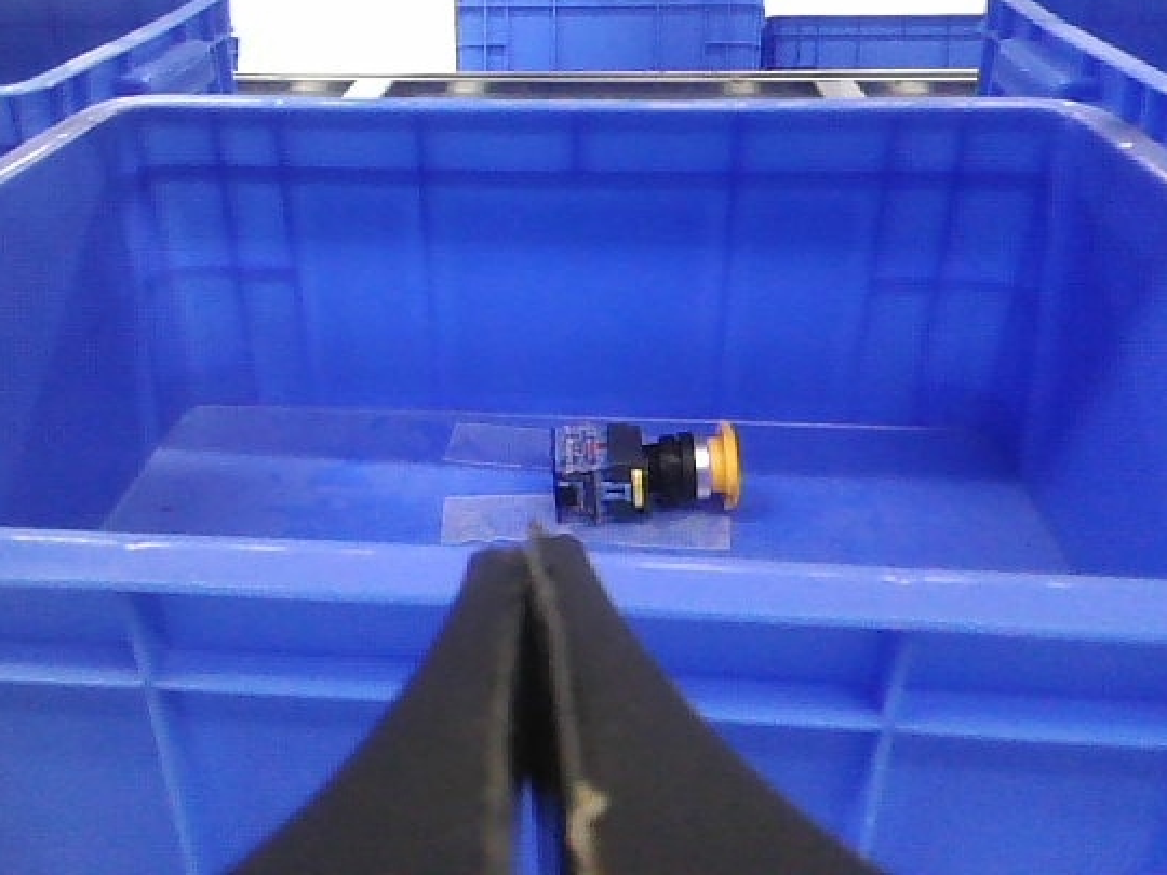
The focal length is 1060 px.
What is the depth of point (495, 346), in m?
0.52
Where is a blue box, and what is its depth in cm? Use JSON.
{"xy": [61, 70], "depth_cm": 55.4}
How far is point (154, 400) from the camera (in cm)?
51.6
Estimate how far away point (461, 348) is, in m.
0.52
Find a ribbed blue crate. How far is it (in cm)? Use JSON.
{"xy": [569, 27], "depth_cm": 152.3}
